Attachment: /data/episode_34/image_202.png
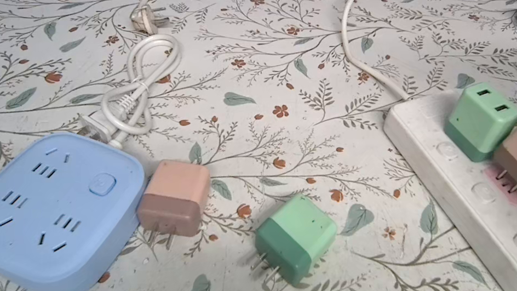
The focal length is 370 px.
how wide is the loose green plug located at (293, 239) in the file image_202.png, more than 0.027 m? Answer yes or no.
yes
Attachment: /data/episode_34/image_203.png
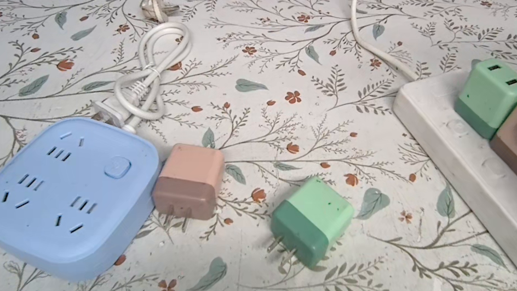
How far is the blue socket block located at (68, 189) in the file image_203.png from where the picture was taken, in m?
~0.246 m
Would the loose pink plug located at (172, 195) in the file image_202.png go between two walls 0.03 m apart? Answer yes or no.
no
